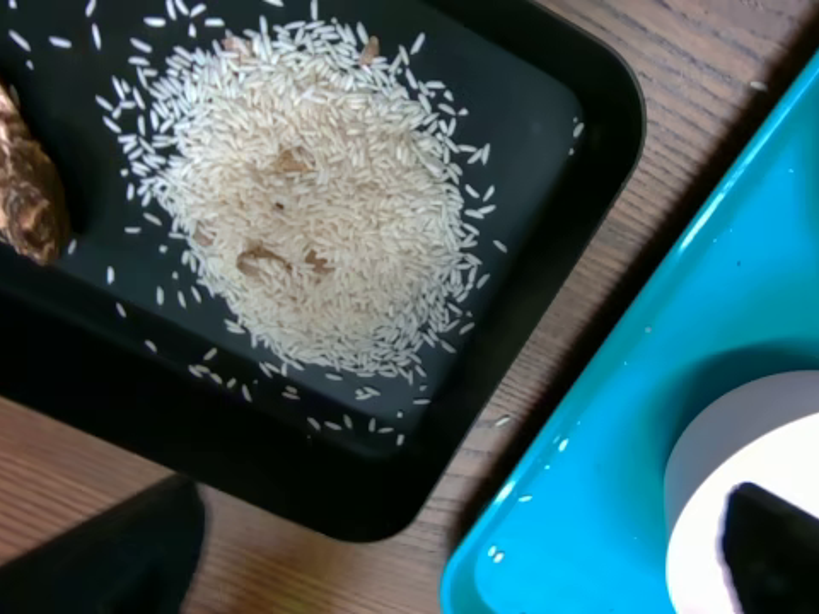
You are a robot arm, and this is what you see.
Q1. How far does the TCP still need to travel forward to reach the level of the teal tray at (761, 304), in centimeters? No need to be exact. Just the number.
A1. 11

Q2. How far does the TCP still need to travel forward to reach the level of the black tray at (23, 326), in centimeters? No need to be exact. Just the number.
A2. 12

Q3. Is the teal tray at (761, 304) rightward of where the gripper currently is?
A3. yes

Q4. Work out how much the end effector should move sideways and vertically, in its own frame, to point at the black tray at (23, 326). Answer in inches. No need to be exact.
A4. left 7; down 1

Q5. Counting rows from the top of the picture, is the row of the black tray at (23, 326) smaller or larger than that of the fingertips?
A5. smaller

